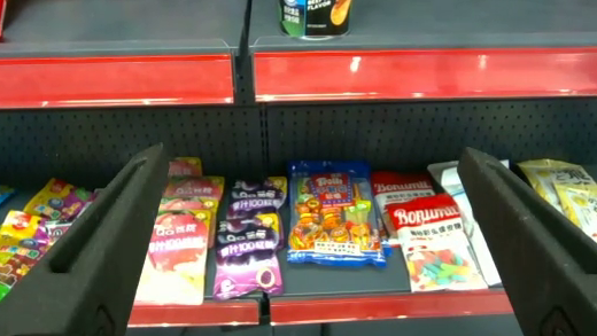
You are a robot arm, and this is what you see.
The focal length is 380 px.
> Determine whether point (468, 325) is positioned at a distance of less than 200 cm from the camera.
yes
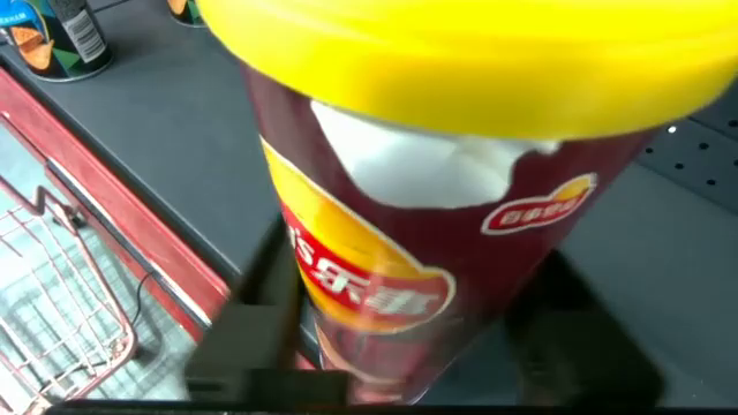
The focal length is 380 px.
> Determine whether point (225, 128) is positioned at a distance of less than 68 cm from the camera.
yes
